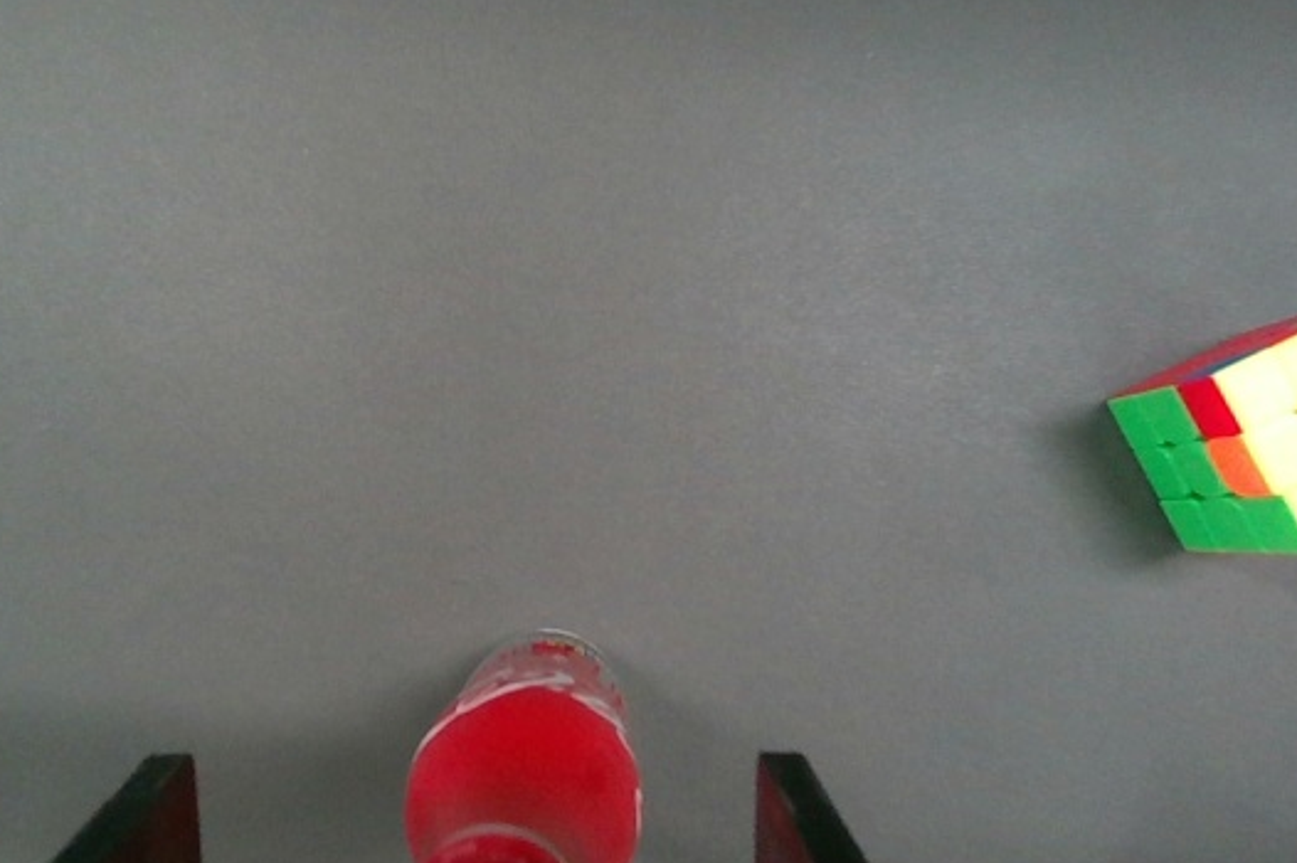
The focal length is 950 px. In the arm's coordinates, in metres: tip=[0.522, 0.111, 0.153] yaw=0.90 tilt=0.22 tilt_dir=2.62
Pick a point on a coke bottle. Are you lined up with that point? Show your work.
Coke bottle: pixel (516, 839)
Going straight down, the gripper lands at: (490, 715)
Gap right in the image ≈ 0.008 m
Gap up in the image ≈ -0.010 m
Image right, in the arm's axes = (cos(yaw), sin(yaw)) = (cos(0.90), sin(0.90)) = (0.622, 0.783)
Image up, in the arm's axes = (-sin(yaw), cos(yaw)) = (-0.783, 0.622)
Move = gap right · image right + gap up · image up = 0.008 · (0.622, 0.783) + (-0.010) · (-0.783, 0.622) = (0.013, 0.000) m
New position = tip + move = (0.522, 0.111) + (0.013, 0.000) = (0.535, 0.111) m
Distance to move = √(0.013² + 0.000²) = 0.013 m
Lined up (within 0.02 m)? 0.013 < 0.02, so yes
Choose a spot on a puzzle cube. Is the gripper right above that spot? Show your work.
Puzzle cube: pixel (1221, 445)
Going straight down, the gripper lands at: (490, 715)
Gap right in the image ≈ 0.206 m
Gap up in the image ≈ 0.060 m
Image right, in the arm's axes = (cos(yaw), sin(yaw)) = (cos(0.90), sin(0.90)) = (0.622, 0.783)
Image up, in the arm's axes = (-sin(yaw), cos(yaw)) = (-0.783, 0.622)
Move = gap right · image right + gap up · image up = 0.206 · (0.622, 0.783) + 0.060 · (-0.783, 0.622) = (0.081, 0.199) m
New position = tip + move = (0.522, 0.111) + (0.081, 0.199) = (0.603, 0.310) m
Distance to move = √(0.081² + 0.199²) = 0.215 m
Lined up (within 0.02 m)? 0.215 ≥ 0.02, so no
